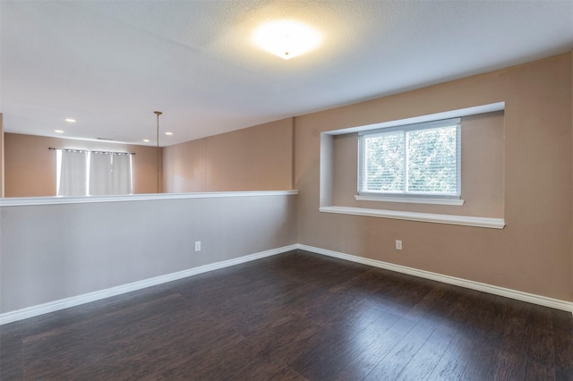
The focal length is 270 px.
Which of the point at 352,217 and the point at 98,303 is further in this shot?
the point at 352,217

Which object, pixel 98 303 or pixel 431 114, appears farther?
pixel 431 114

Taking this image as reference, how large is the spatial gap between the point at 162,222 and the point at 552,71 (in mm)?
4355

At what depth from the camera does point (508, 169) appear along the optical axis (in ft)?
9.30

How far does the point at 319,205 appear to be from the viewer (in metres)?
4.62

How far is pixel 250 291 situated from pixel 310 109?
9.62 feet

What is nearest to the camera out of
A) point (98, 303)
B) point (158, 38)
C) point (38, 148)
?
point (158, 38)

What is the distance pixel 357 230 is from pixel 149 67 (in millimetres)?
3372

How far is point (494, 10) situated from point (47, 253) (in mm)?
4181

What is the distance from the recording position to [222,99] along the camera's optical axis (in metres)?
3.96

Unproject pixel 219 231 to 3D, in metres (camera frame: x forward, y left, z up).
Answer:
(3.87, 0.95, -0.58)

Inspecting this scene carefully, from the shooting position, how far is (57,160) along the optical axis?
23.7ft

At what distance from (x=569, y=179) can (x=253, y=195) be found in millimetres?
3610

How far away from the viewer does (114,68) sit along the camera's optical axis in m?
2.86

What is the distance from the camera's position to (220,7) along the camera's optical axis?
1.87 metres

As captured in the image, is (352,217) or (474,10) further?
(352,217)

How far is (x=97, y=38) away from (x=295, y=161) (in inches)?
130

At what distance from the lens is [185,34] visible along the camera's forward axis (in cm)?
221

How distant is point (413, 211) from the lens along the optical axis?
3879mm

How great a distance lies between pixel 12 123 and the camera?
5.48 meters

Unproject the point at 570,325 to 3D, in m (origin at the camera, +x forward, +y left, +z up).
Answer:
(2.26, -2.36, -1.12)

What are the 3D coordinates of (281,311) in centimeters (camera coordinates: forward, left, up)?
(255, 5, -113)

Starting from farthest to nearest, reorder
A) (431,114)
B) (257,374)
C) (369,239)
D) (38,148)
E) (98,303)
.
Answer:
(38,148), (369,239), (431,114), (98,303), (257,374)
